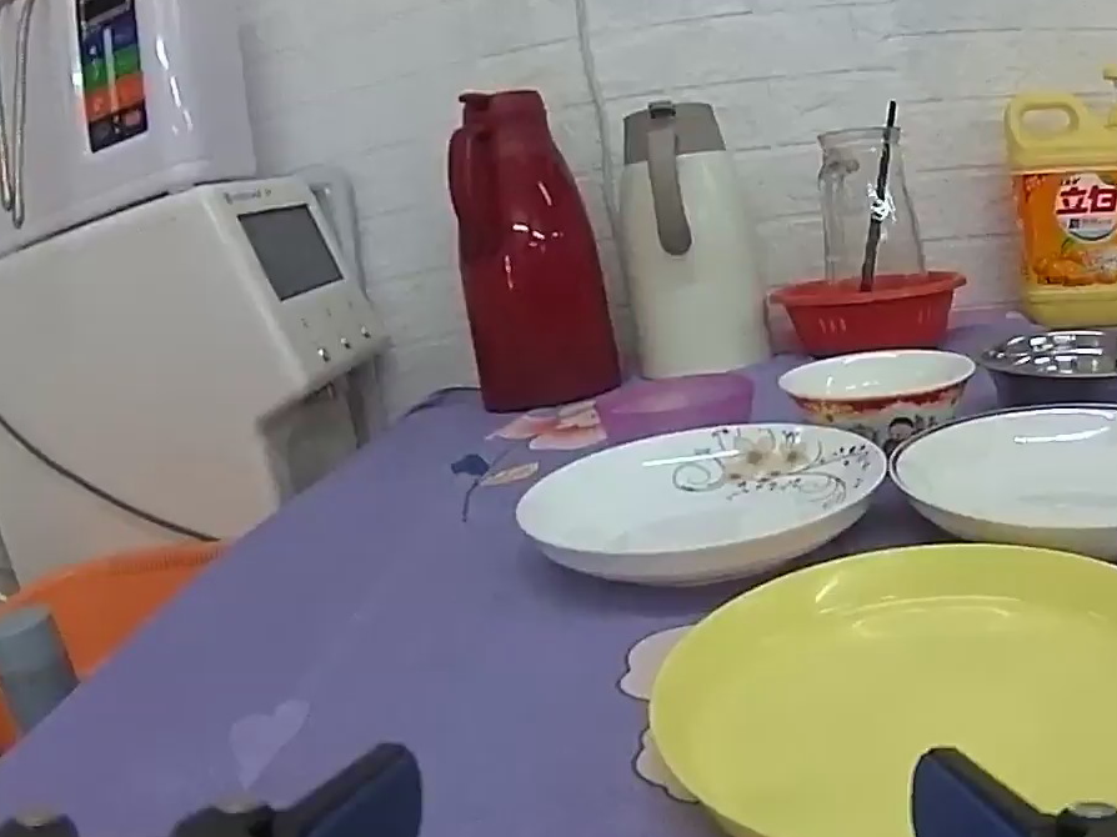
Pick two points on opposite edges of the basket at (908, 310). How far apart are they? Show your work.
Actual span ~ 14.6 cm
Opposite edges: (790, 321), (951, 307)
Span in the image = sqrt((951 - 790)**2 + (321 - 307)**2) = 162 px
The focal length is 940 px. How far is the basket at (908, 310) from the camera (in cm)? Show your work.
Depth = focal length * actual span / span in the image = 940 * 14.6 / 162 = 84.7 cm
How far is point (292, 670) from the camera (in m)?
0.378
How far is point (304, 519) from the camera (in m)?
0.594
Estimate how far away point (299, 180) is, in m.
0.887
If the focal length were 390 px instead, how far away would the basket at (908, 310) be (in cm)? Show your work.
Depth = focal length * actual span / span in the image = 390 * 14.6 / 162 = 35.1 cm
